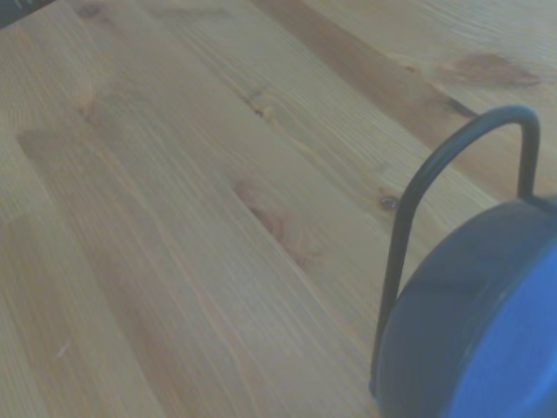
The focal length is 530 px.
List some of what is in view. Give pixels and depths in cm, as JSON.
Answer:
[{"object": "blue bowl", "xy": [473, 321], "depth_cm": 12.8}]

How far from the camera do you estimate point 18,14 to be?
0.489m

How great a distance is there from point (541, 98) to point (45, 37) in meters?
0.385

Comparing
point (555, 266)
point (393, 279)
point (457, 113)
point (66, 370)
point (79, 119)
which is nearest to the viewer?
point (393, 279)

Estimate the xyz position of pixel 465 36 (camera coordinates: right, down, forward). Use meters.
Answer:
(0.124, -0.116, 0.355)

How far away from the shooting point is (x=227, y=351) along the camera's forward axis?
0.256 meters

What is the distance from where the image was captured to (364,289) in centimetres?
26.1

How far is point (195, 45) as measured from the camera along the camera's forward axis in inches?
16.05

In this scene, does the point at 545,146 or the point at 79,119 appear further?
the point at 79,119

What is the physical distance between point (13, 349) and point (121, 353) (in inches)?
2.40

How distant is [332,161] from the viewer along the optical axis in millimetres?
314

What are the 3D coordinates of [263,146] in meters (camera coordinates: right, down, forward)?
(-0.008, -0.041, 0.332)

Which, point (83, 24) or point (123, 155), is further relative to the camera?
point (83, 24)

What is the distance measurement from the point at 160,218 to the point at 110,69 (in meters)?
0.160

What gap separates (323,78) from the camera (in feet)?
1.173

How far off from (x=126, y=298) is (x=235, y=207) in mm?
77

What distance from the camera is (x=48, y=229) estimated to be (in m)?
0.325

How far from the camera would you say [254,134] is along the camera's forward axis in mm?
339
